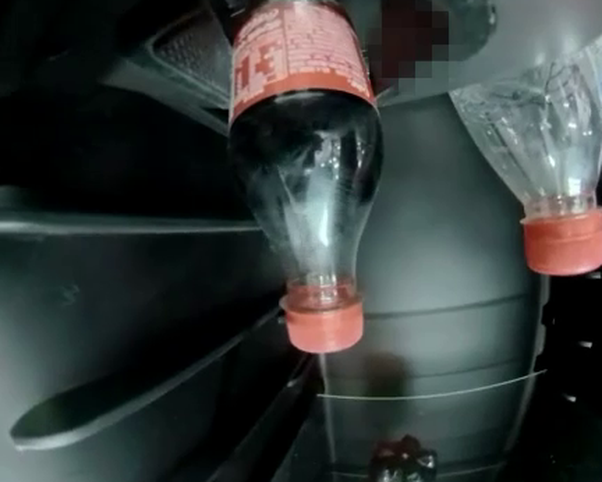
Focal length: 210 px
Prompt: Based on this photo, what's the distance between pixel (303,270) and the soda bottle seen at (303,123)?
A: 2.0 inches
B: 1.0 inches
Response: A

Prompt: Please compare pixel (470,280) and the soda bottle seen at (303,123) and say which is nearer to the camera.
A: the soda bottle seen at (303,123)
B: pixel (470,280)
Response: A

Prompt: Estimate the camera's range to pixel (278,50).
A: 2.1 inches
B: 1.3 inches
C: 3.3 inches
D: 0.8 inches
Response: A

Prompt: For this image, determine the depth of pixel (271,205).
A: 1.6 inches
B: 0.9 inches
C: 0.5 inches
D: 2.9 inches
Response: D

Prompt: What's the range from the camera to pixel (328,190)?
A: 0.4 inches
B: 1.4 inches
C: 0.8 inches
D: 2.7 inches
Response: D

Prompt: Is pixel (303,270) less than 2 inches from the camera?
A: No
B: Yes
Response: A

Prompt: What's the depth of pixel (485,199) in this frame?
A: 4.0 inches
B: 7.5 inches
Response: B

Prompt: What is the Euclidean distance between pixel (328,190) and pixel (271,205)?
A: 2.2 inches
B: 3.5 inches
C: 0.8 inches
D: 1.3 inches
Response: C

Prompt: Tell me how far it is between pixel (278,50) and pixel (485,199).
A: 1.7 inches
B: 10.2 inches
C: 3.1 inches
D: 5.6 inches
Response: B

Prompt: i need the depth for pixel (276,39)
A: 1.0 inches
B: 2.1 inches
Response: B

